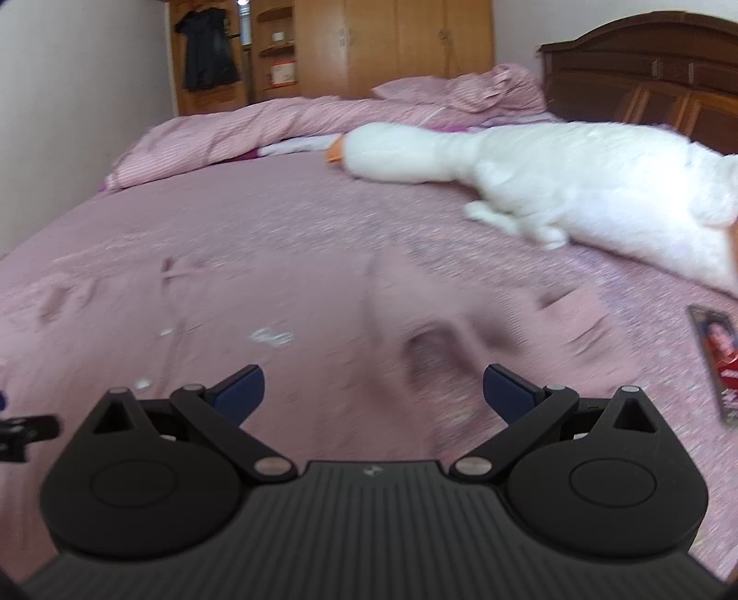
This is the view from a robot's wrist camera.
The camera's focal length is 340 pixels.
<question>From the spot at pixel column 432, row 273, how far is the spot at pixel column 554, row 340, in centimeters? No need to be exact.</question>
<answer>17cm.</answer>
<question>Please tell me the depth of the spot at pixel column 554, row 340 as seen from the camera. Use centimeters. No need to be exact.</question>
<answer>20cm.</answer>
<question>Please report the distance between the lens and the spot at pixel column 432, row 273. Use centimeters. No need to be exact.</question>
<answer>35cm.</answer>
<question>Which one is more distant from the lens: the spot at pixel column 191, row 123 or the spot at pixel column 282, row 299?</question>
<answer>The spot at pixel column 191, row 123.</answer>
